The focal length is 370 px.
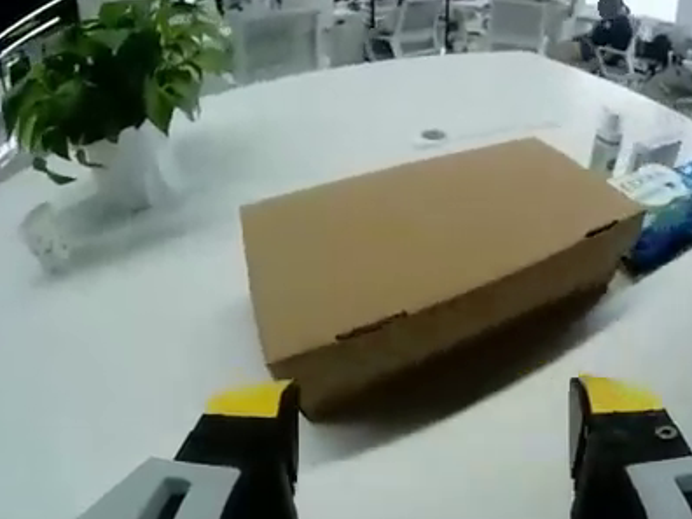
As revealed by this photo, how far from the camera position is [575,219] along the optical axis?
228mm

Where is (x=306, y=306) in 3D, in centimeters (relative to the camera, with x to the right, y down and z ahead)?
(-2.3, 2.7, 21.0)

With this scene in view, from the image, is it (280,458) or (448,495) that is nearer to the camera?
(280,458)

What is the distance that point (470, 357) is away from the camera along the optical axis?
268mm

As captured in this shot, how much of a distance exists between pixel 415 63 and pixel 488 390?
0.966m

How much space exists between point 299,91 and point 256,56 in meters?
1.108

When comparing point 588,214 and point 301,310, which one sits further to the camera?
point 588,214

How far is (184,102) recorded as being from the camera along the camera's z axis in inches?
16.97

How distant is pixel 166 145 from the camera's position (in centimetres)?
51.5

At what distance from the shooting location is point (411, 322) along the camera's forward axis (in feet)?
0.659

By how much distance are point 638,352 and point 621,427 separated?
0.796 feet

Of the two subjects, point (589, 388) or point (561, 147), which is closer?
point (589, 388)

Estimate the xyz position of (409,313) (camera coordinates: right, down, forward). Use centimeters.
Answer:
(3.4, 2.9, 19.6)

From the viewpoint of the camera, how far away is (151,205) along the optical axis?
0.513 m

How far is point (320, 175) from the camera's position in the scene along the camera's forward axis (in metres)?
0.506

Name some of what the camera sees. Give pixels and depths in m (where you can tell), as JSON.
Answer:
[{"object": "white round table", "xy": [62, 378]}, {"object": "closed brown cardboard shoe box", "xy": [430, 257], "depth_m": 0.224}, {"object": "wipes pack", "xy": [673, 203], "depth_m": 0.263}, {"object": "potted green plant", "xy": [116, 83]}]

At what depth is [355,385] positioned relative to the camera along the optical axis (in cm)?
23.0

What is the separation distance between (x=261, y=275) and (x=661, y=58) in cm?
494.5
